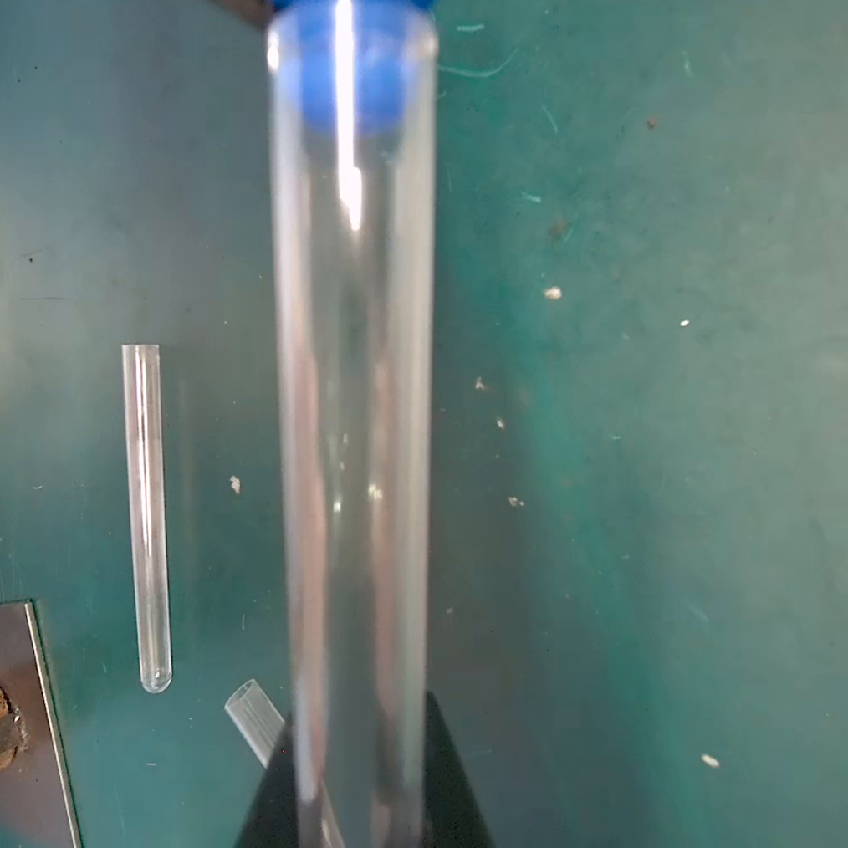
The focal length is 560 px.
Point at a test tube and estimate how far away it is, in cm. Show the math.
Pixel: (140, 358)
Opposite edges: (140, 345), (155, 693)
Apparent size = sqrt((155 - 140)^2 + (693 - 345)^2) = 348 px
Real size ≈ 15.0 cm
Depth = focal length * real size / apparent size = 560 * 15.0 / 348 = 24.1 cm
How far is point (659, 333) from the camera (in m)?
0.14
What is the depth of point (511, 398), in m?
0.16
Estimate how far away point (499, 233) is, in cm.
15.5
